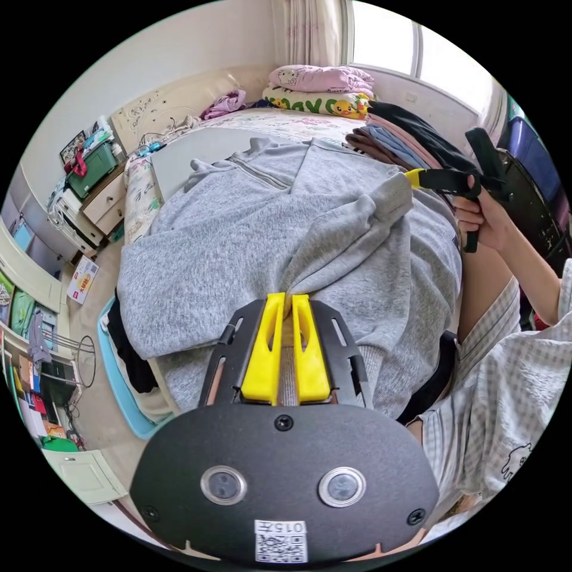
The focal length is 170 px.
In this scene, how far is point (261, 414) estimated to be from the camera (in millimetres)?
47

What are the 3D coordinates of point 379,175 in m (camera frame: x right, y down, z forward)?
(0.206, -0.262, 0.292)

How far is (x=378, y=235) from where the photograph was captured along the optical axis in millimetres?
192

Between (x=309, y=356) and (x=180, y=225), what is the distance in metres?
0.31

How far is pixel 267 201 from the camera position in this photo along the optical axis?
9.76 inches

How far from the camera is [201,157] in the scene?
0.42 metres

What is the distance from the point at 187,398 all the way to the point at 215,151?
27.15 inches

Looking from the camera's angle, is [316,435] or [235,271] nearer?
[316,435]

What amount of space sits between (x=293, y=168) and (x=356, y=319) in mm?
338

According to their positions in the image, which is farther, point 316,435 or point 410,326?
point 410,326

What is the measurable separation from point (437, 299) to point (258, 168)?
1.363 feet

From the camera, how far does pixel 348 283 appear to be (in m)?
0.18

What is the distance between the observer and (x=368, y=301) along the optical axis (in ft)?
0.56

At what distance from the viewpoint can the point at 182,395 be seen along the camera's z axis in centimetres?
13.7

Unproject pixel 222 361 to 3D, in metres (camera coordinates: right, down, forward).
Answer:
(-0.031, 0.033, 0.071)

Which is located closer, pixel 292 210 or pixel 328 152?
pixel 292 210

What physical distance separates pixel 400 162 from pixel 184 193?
56.2 cm

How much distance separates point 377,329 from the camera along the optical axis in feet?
0.48

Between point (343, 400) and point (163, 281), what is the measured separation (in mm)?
229

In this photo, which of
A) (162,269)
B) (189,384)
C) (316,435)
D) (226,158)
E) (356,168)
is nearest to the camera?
(316,435)

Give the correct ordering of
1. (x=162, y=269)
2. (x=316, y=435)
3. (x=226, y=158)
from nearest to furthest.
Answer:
1. (x=316, y=435)
2. (x=162, y=269)
3. (x=226, y=158)

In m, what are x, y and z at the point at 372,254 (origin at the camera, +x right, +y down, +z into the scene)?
(0.108, -0.048, 0.198)

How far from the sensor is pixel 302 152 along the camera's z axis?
34.7cm
